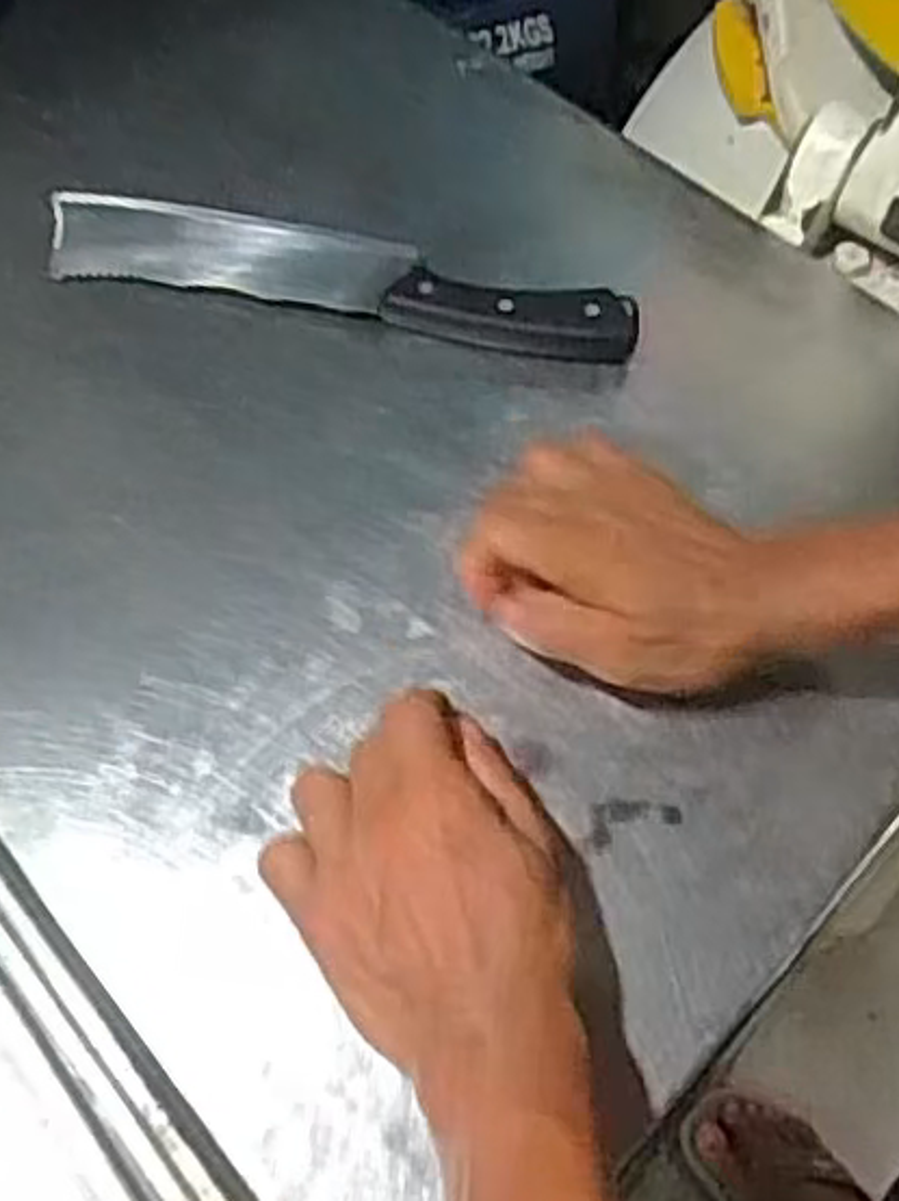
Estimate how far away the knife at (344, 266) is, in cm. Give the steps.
Edge pixels: (52, 228), (639, 330)
Actual size across the line of sight ≈ 29.4 cm
Apparent size = √((639 − 52)² + (330 − 228)²) = 596 px
Focal length ≈ 1280 px
Distance = focal length × actual size / apparent size = 1280 × 29.4 / 596 = 63.1 cm
